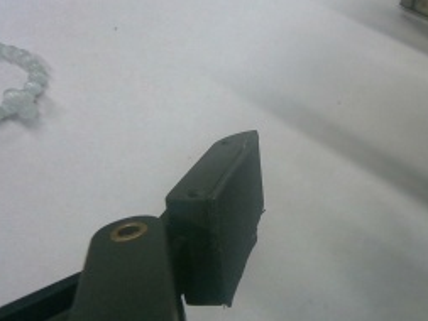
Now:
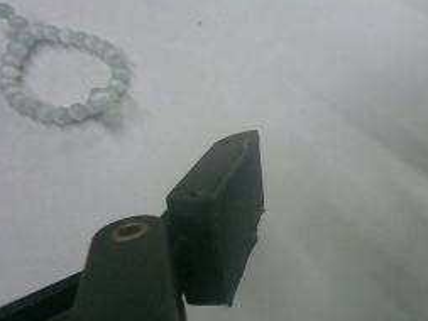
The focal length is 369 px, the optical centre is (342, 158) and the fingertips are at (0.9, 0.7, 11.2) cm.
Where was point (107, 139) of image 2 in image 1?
[25, 135]
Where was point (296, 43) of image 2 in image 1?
[206, 39]
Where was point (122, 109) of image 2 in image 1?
[40, 108]
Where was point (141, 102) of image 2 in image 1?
[58, 101]
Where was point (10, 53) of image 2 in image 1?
out of view
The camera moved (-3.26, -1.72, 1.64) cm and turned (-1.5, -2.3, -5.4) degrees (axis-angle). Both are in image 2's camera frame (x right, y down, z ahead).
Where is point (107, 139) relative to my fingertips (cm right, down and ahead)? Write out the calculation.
Same point in image 1: (25, 135)
Lens distortion: small
With the camera's turn undone = (25, 135) rotated by (1.5, 2.3, 5.4) degrees = (53, 98)
Shift in x = 53 - 107 = -54 px
Pixels from centre = 53 - 342 = -289 px
Depth = (focal length × move right - pixels from centre × move ahead) / shift = (369 × (-3.26) - (-289) × 1.64) / (-54) = (-1202.94 - (-473.96)) / (-54) = -728.98 / (-54) = 13.5 cm
Right of the camera = (x - centre x) × depth / focal length = (107 - 342) × 13.5 / 369 = -8.6 cm
Down from the camera = (y - centre y) × depth / focal length = (139 - 158) × 13.5 / 369 = -0.7 cm
From the fingertips = (right, down, depth) - fingertips = (-8.6, -0.7, 13.5) - (0.9, 0.7, 11.2) = (-9.5, -1.4, 2.3) cm
If I closed now, would that point be between the fingertips? no
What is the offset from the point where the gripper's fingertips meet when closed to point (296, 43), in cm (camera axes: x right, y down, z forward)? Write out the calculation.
Same point in image 1: (206, 39)
Lens distortion: small
With the camera's turn undone = (206, 39) rotated by (1.5, 2.3, 5.4) degrees = (234, 18)
Shift in x = 234 - 296 = -62 px
Pixels from centre = 234 - 342 = -108 px
Depth = (focal length × move right - pixels from centre × move ahead) / shift = (369 × (-3.26) - (-108) × 1.64) / (-62) = (-1202.94 - (-177.12)) / (-62) = -1025.82 / (-62) = 16.5 cm
Right of the camera = (x - centre x) × depth / focal length = (296 - 342) × 16.5 / 369 = -2.1 cm
Down from the camera = (y - centre y) × depth / focal length = (43 - 158) × 16.5 / 369 = -5.1 cm
From the fingertips = (right, down, depth) - fingertips = (-2.1, -5.1, 16.5) - (0.9, 0.7, 11.2) = (-3.0, -5.8, 5.3) cm
If I closed now, would that point be between the fingertips? no
